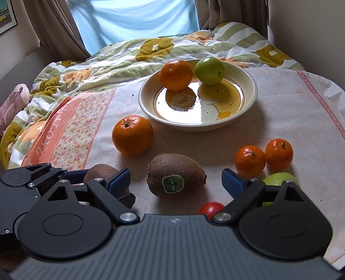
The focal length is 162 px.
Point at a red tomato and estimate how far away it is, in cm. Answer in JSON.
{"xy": [212, 208], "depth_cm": 13.9}
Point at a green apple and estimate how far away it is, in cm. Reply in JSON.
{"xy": [209, 70], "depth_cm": 26.4}
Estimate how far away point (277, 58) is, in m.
0.638
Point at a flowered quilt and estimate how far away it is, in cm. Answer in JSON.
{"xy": [107, 62], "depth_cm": 94.8}
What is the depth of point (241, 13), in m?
0.943
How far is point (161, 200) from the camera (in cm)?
17.7
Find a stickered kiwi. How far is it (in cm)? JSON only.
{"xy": [175, 175], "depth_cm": 15.3}
